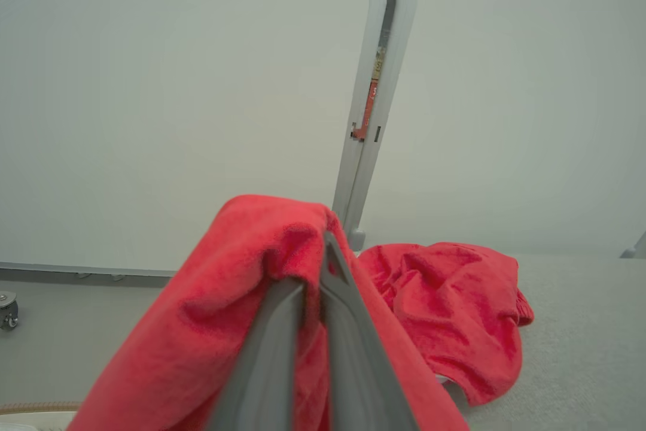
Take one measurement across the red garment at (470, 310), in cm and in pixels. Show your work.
Physical size ≈ 15.2 cm
Edges: (428, 246), (516, 379)
Apparent size = √((516 − 428)² + (379 − 246)²) = 159 px
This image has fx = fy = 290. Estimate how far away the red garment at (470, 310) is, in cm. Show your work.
Distance from the camera = focal length × physical size ÷ apparent size = 290 × 15.2 ÷ 159 = 27.7 cm
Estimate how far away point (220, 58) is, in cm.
54.9
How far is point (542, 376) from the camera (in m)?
0.283
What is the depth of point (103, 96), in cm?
56.0
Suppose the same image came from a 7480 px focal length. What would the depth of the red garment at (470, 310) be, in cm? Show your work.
Distance from the camera = focal length × physical size ÷ apparent size = 7480 × 15.2 ÷ 159 = 715.1 cm
